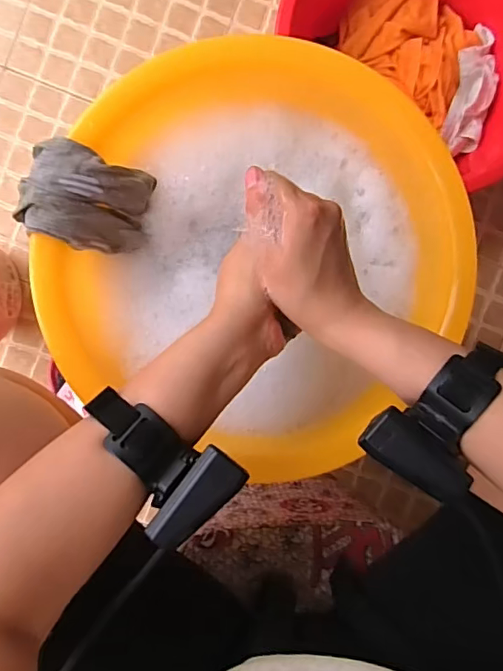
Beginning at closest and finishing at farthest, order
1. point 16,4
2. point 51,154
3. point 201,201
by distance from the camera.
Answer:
point 51,154
point 201,201
point 16,4

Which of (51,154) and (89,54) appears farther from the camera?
(89,54)

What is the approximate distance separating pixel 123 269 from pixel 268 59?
0.23 metres

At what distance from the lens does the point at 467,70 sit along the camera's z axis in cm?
77.2

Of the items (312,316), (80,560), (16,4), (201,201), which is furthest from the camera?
(16,4)

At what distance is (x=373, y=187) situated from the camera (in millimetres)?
524

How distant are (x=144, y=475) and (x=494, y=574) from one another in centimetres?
31.6

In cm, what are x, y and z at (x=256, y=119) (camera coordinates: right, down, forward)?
(0.5, -20.4, 49.2)

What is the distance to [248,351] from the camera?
1.209 ft

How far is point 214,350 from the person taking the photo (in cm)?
34.7

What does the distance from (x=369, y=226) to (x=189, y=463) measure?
320 millimetres

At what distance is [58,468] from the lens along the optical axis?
309 millimetres

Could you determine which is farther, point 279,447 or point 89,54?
point 89,54

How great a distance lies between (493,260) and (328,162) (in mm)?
476

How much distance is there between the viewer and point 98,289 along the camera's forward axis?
19.25 inches

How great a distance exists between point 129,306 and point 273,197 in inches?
8.21

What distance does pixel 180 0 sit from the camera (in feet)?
2.69

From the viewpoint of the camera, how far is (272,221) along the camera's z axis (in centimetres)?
35.3

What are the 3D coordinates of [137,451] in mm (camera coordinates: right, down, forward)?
(-71, 71, 320)

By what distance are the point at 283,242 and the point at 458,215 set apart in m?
0.20

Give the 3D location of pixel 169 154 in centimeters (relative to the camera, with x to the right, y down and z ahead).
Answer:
(-7.6, -16.9, 48.5)

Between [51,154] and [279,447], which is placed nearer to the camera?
[51,154]

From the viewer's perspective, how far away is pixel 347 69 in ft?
1.50
